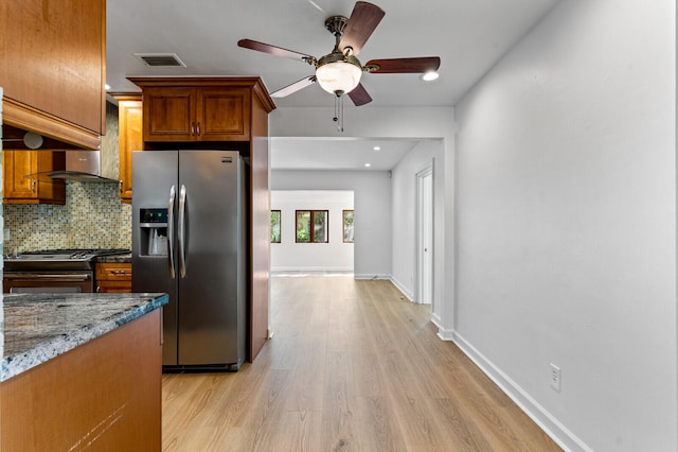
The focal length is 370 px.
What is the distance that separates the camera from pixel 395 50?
9.10ft

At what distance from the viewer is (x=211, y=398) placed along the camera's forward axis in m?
2.66

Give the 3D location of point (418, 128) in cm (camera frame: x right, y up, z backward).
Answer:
(87, 105, -405)

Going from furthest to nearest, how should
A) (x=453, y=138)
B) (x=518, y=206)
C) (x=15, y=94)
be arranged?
1. (x=453, y=138)
2. (x=518, y=206)
3. (x=15, y=94)

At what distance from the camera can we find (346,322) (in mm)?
4691

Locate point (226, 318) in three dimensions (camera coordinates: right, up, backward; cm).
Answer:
(-93, -77, -309)

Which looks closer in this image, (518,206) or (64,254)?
(518,206)

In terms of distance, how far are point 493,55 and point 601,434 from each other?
8.28ft

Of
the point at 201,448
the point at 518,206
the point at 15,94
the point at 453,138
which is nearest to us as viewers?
the point at 15,94

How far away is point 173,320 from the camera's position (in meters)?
3.07

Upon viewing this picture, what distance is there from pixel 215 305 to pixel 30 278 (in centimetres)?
168

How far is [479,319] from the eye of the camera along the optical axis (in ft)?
10.9

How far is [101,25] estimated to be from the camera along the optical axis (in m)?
1.38

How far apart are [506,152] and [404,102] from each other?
1454mm

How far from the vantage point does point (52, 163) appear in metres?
3.56

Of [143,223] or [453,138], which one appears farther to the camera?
[453,138]

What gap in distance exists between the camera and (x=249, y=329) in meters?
3.38

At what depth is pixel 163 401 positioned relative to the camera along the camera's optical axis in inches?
102

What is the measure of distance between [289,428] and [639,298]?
1957 millimetres

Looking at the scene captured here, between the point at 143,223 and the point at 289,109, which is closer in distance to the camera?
the point at 143,223

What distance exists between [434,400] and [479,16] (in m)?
2.55

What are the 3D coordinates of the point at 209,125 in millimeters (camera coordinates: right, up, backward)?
(-1126, 869, -3242)

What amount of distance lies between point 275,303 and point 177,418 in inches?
135
